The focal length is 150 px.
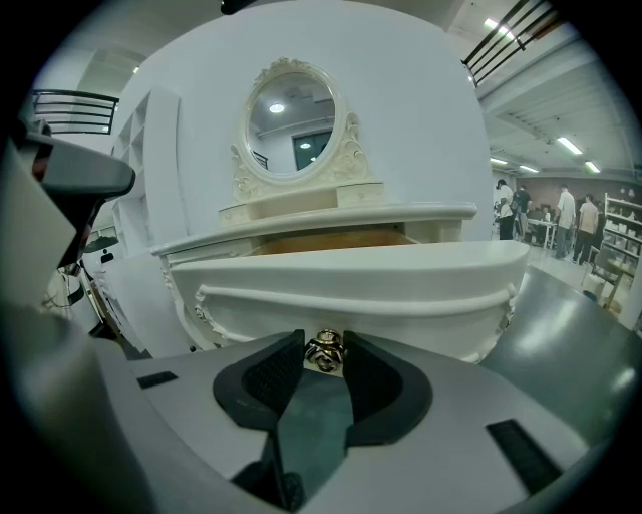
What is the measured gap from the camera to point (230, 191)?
0.70 meters

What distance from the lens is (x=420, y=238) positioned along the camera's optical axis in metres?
0.27

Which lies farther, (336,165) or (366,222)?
(336,165)

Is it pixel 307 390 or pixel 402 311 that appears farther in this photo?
pixel 307 390

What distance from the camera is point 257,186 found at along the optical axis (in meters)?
0.65

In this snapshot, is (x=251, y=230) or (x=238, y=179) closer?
(x=251, y=230)

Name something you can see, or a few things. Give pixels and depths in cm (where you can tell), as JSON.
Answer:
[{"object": "small gold knob", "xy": [324, 354], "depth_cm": 9.6}, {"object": "oval mirror", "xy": [292, 121]}]

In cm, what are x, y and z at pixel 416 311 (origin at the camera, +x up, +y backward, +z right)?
(-3.3, -8.3, 5.7)

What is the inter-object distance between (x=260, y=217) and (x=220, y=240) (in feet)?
1.30

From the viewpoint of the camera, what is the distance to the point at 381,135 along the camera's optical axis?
0.52 metres

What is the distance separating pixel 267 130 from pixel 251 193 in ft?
1.14

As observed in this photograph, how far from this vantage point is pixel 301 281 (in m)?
0.10

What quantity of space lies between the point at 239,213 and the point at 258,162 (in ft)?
0.92

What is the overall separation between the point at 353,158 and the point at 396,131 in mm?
243

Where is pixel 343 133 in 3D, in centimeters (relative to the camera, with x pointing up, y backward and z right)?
(52.3, -52.5, 8.1)

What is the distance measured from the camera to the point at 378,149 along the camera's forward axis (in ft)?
1.79

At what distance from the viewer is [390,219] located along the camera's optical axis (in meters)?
0.23

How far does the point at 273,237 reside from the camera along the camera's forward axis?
0.34m
